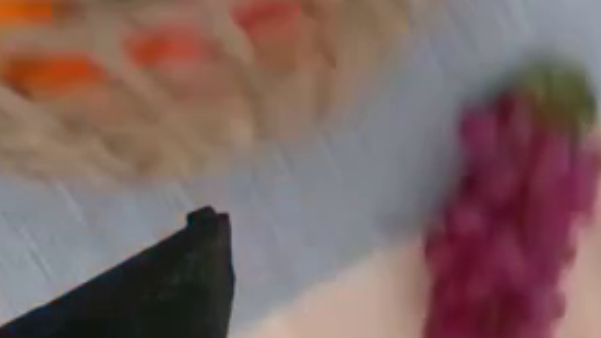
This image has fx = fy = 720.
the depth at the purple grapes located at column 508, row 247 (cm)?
About 27.9 cm

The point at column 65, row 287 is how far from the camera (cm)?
About 33.0 cm

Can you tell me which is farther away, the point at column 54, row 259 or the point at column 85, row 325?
The point at column 54, row 259

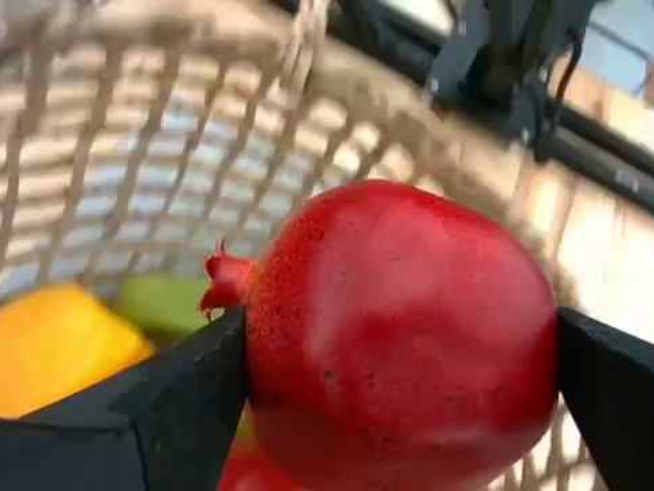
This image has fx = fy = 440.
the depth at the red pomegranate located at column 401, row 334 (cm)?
About 8.4 cm

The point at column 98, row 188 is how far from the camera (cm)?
About 26.1 cm

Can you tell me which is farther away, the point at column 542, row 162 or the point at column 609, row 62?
The point at column 609, row 62

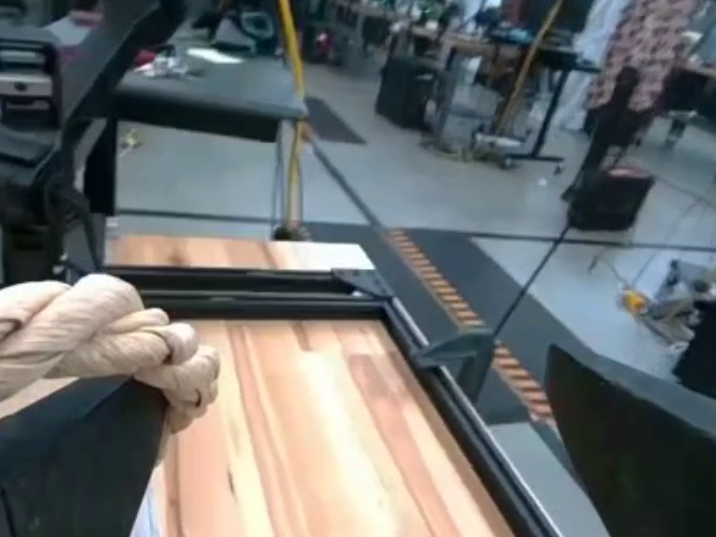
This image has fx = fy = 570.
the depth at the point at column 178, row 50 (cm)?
About 105.9 cm

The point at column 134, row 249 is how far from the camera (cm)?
About 65.8 cm

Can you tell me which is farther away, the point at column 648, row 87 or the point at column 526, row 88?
The point at column 526, row 88

